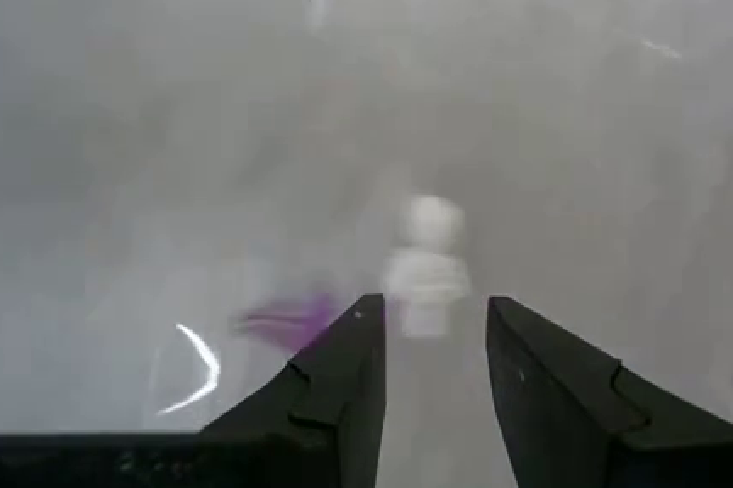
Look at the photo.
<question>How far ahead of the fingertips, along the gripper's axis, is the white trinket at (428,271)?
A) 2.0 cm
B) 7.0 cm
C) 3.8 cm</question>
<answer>C) 3.8 cm</answer>
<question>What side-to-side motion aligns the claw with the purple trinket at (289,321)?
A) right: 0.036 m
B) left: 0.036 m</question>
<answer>B) left: 0.036 m</answer>
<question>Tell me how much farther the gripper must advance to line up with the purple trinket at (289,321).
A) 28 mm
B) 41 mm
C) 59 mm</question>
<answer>A) 28 mm</answer>
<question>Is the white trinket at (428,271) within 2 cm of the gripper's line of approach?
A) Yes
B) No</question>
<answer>A) Yes</answer>
